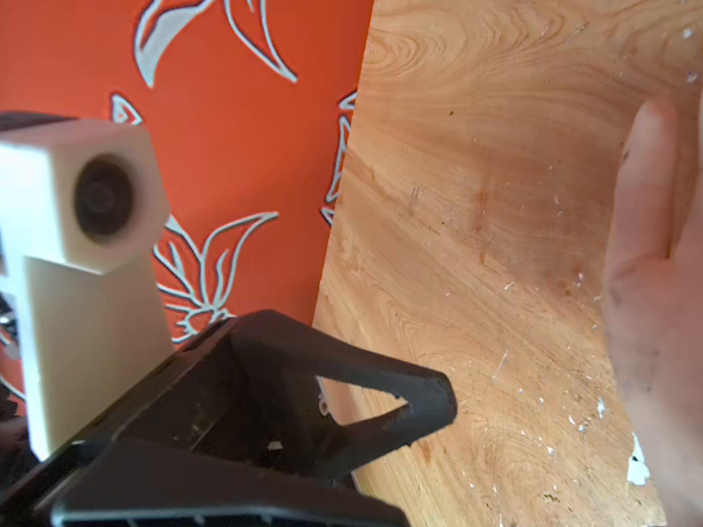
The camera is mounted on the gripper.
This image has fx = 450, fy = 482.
(1) how far away is the spot at <122, 521> from the camera in this shot
Give it in centimeters.
Solution: 10.8 cm
(2) please estimate depth for the spot at <617, 49>
Give it in centimeters.
Solution: 20.6 cm
(3) How far is the spot at <234, 288> from me, looking through this camera? Give it in centimeters.
Solution: 66.7 cm
(4) Between the spot at <117, 248> and the spot at <552, 439>, what's the distance? Give it in centimeters.
Solution: 20.2 cm
(5) How far does the spot at <4, 135> lie from the point of view of this shot? Give it in centimeters.
Solution: 12.1 cm
(6) the spot at <117, 248> vs the spot at <397, 4>, which is further away
Solution: the spot at <397, 4>
(7) Checking: how far is the spot at <397, 4> from the spot at <122, 521>? Give it in centimeters.
Solution: 48.3 cm
